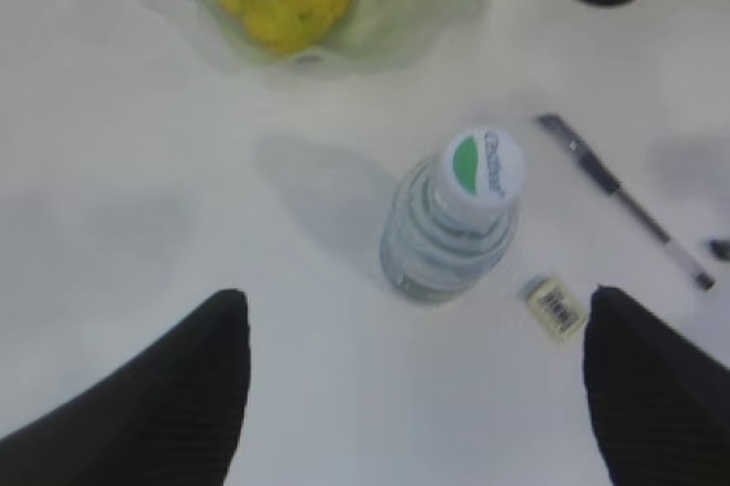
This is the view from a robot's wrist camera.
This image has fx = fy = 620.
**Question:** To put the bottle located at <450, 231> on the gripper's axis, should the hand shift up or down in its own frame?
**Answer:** down

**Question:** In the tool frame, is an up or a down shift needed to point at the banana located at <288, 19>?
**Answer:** up

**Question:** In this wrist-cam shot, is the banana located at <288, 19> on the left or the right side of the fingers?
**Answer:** left

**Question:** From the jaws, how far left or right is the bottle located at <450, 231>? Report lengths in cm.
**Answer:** 1.4 cm to the right

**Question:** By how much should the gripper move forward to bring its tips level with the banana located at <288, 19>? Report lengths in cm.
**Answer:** 26.2 cm

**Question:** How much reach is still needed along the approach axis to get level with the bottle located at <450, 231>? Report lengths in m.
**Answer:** 0.124 m

